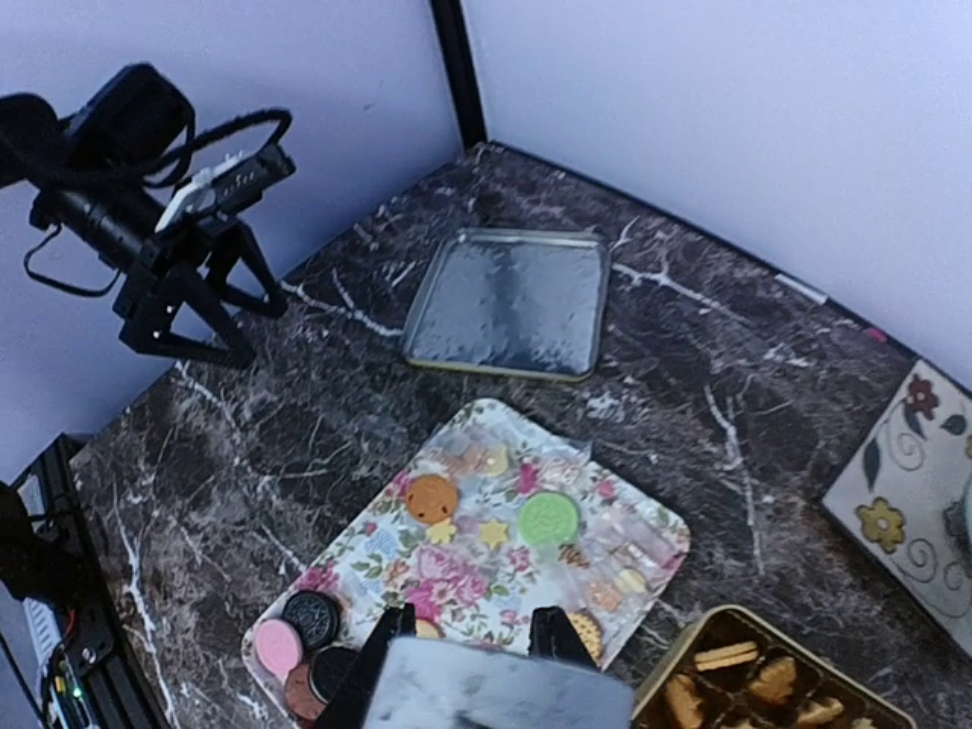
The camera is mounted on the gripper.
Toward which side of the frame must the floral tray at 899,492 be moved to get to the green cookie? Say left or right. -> left
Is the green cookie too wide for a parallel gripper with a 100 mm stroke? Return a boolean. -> false
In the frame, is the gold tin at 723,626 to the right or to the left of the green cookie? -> right
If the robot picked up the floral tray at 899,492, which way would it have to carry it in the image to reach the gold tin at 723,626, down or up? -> down
